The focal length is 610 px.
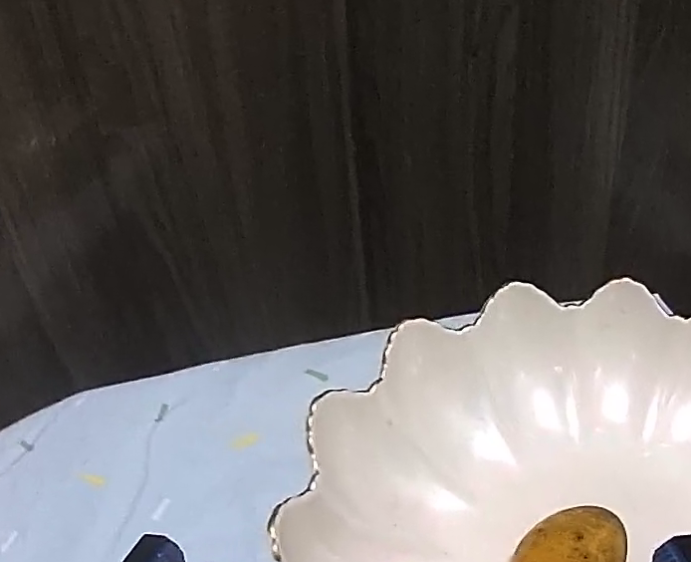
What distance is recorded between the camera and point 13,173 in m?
0.37

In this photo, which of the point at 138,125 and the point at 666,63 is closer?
the point at 666,63

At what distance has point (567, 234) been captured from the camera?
0.47m

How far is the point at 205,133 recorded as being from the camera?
0.48 m

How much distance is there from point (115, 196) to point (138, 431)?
0.18 meters

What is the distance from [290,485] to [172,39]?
0.33m

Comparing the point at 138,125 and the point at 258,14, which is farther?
the point at 258,14

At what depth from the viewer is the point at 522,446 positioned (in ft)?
0.97

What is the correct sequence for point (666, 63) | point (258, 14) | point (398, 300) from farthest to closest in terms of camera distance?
point (398, 300), point (258, 14), point (666, 63)

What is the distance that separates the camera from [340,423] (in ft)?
0.85

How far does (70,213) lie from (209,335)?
0.19m

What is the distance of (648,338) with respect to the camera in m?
0.30

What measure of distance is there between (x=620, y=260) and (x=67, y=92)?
422 millimetres

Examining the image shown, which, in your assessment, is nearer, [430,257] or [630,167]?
[630,167]

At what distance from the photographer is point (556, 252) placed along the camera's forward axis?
48.3 cm

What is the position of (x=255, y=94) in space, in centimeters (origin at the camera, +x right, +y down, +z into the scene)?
(-7.7, -15.8, 49.6)

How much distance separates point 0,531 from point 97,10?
33.3cm

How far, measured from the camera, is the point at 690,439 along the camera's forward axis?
0.28 m

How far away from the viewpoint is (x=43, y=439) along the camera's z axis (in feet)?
1.13

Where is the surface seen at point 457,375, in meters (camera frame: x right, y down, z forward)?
(0.055, 0.046, 0.297)

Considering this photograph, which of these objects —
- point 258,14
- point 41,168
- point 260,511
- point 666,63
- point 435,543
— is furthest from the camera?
point 258,14

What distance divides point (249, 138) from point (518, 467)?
0.35 metres

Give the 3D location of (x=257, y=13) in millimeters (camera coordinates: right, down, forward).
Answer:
(-76, -220, 465)
